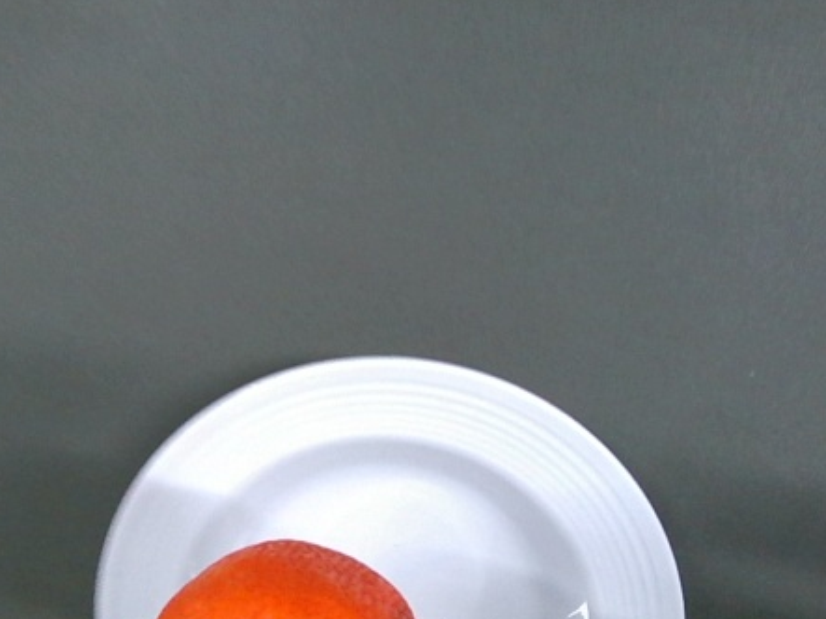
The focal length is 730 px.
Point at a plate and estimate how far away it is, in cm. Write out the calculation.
Location: (427, 470)
Edges: (148, 464), (681, 597)
Span in the image = sqrt((681 - 148)^2 + (597 - 464)^2) = 549 px
Physical span ≈ 20.3 cm
Distance = focal length * physical span / span in the image = 730 * 20.3 / 549 = 27.0 cm
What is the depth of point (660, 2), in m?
0.248
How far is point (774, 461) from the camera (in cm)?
27.9
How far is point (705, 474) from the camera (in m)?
0.282
